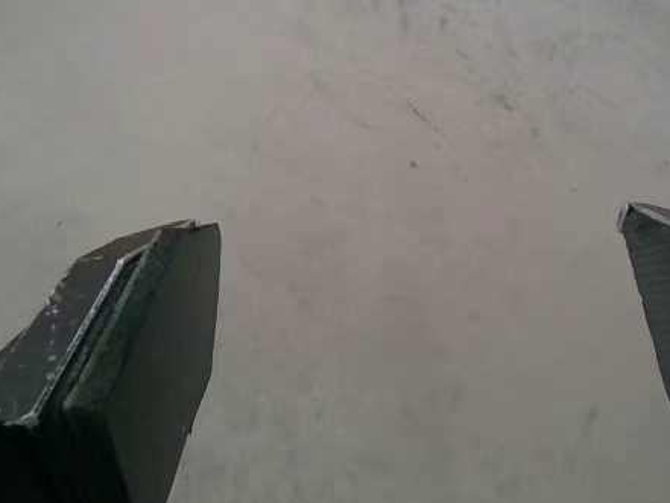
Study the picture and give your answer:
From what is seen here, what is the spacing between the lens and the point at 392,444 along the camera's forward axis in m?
0.145

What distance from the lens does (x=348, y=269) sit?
0.545ft

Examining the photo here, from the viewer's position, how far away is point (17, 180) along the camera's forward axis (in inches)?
6.40

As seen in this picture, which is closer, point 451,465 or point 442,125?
point 451,465

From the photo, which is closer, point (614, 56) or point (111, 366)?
point (111, 366)

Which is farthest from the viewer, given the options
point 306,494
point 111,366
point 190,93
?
point 190,93

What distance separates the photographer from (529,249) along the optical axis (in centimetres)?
18.0

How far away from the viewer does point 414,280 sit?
6.61 inches

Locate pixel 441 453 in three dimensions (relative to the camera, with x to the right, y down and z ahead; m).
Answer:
(0.025, 0.048, 0.145)

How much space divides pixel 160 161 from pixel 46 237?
0.037m

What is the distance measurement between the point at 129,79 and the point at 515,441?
0.153 meters

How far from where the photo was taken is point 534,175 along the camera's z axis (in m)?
0.198

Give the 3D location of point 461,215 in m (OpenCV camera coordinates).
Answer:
(0.039, -0.011, 0.183)

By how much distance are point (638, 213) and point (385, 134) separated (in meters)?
0.111

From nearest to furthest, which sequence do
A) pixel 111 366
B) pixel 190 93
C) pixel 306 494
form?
pixel 111 366 < pixel 306 494 < pixel 190 93

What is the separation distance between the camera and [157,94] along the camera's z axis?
18.6 centimetres

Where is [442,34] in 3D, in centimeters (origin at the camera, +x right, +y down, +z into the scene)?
(4.3, -8.6, 22.9)

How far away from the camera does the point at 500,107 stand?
21.3cm

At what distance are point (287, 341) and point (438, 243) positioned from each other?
0.177 ft

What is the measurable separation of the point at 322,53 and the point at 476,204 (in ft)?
0.255

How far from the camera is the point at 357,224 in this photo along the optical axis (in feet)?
0.573

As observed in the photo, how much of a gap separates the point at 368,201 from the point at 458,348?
51 mm
